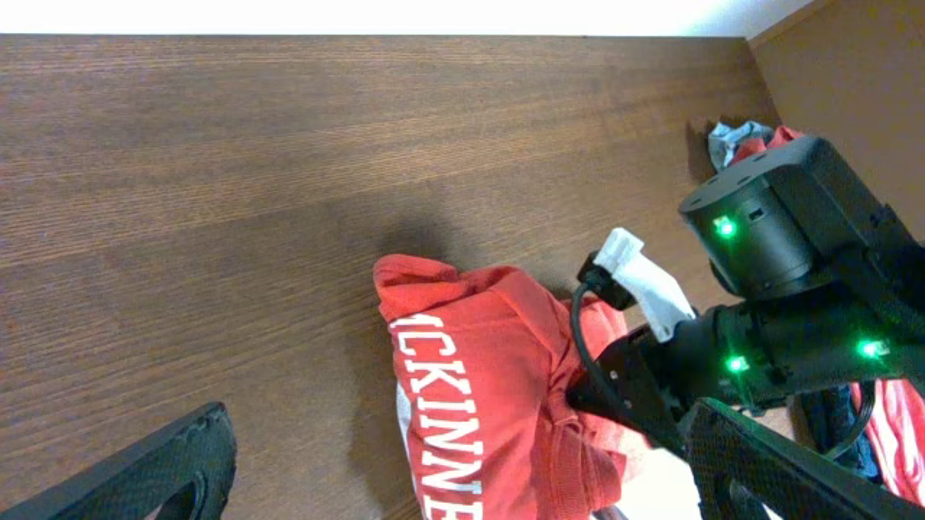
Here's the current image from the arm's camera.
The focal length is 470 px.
Q1. Quick one: gripper-relative move to the orange-red cloth @ (515, 457), all three components? I need it in inches.
A1. right: 1.6, down: 8.6, forward: 7.2

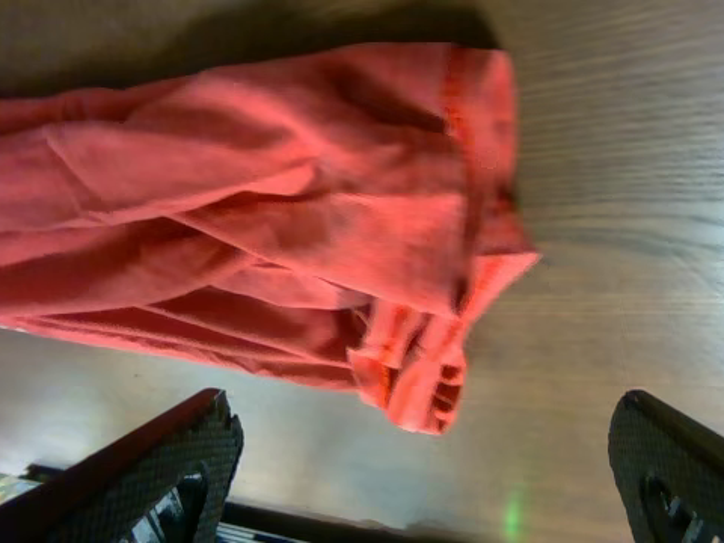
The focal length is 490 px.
Q2. Quick one: gripper-relative move to the orange-red cloth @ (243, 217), all three components? I need it in inches.
A2. left: 2.6, up: 0.6, forward: 3.9

